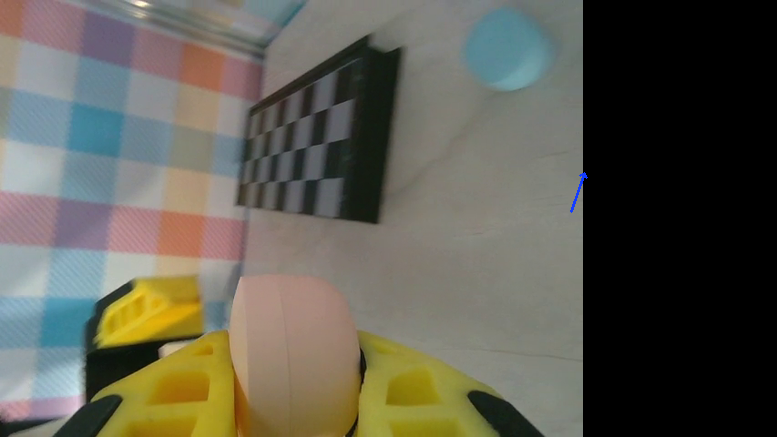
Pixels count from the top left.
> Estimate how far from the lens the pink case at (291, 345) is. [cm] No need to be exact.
7 cm
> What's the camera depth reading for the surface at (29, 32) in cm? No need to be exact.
62 cm
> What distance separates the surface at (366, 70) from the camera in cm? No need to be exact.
34 cm
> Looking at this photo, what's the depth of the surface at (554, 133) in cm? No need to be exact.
22 cm
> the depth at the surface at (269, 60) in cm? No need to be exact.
72 cm
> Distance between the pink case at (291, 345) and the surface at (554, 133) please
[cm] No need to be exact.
24 cm
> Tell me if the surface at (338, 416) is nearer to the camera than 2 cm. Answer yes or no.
no
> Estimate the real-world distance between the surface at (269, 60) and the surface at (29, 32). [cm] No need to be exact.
42 cm
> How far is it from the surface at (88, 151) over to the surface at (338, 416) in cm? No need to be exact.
72 cm
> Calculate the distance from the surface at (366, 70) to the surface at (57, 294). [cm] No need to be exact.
62 cm
